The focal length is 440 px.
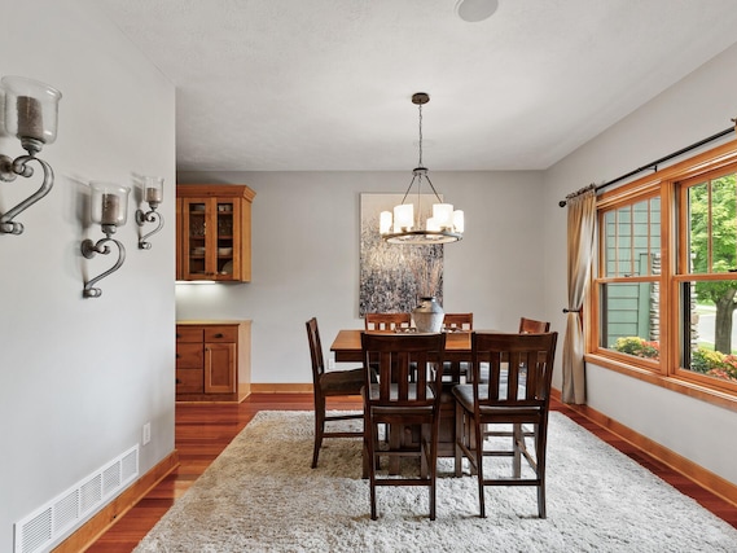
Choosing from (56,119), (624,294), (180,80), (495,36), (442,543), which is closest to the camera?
(56,119)

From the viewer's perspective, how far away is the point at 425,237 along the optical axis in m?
3.34

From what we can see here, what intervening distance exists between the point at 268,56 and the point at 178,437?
2.98m

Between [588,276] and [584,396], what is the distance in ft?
3.76

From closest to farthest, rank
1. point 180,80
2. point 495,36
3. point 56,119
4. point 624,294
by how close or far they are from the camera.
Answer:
point 56,119 < point 495,36 < point 180,80 < point 624,294

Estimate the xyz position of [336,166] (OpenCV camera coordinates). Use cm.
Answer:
(-38, -128, 515)

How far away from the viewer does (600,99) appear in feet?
10.7

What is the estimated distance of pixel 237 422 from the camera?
4040 mm

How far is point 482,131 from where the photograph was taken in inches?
157

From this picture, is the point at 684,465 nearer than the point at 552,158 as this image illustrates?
Yes

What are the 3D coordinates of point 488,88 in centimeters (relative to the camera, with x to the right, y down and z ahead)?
(85, -133, 312)

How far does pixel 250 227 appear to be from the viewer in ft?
17.4

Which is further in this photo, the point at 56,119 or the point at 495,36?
the point at 495,36

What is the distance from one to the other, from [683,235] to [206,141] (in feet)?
13.4

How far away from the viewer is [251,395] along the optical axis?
511cm

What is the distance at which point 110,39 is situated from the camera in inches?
91.6

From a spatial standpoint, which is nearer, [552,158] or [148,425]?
[148,425]

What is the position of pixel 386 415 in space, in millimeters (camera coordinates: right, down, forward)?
(97, 747, 2384)

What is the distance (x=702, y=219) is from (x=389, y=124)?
7.96ft

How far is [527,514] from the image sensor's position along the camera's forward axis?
7.70ft

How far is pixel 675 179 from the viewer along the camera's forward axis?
121 inches

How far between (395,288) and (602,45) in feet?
10.7

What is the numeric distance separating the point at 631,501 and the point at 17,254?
127 inches
